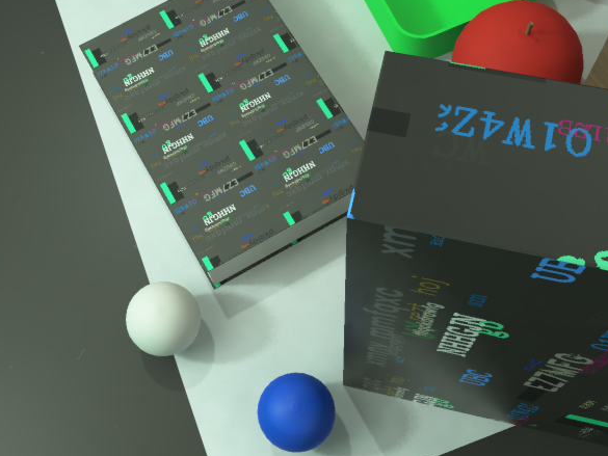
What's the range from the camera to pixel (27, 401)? 20.6 in
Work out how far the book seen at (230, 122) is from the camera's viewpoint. 21.3 in
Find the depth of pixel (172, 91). 21.6 in
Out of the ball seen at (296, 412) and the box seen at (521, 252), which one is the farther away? the ball
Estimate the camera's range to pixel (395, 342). 15.4 in
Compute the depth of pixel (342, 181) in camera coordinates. 20.7 in
